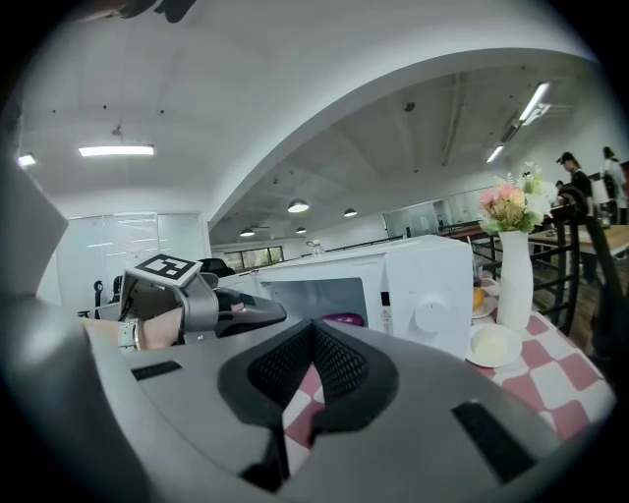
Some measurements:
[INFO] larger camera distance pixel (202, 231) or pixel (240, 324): pixel (202, 231)
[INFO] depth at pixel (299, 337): 0.09 meters
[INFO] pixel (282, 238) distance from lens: 5.47 meters
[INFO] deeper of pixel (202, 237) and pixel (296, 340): pixel (202, 237)
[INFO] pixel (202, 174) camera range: 2.63 meters
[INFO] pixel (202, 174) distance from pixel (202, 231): 1.30 meters
